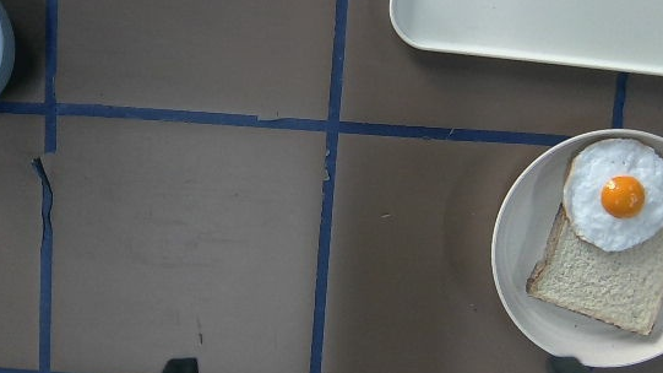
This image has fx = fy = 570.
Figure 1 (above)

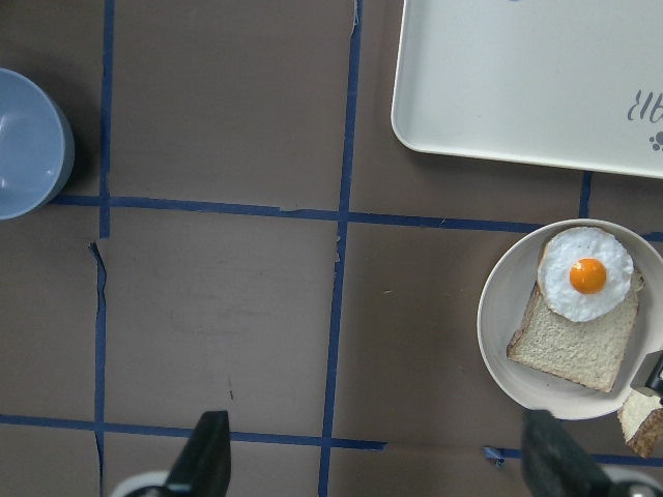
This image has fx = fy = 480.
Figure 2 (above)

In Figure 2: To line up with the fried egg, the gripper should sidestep right.
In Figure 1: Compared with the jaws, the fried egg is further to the right in the image.
